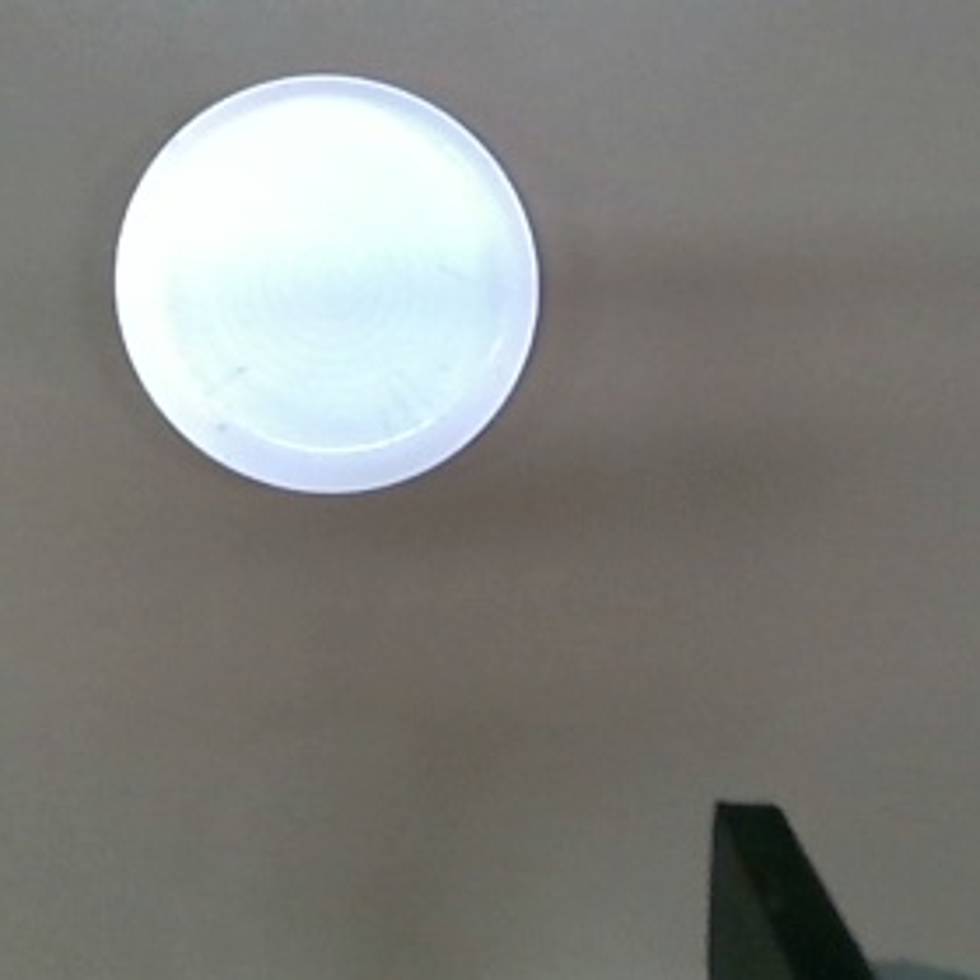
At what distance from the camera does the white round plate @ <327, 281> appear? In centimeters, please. The camera is 60.4 centimeters from the white round plate @ <327, 281>.
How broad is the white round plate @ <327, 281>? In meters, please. That'd be about 0.187 meters.
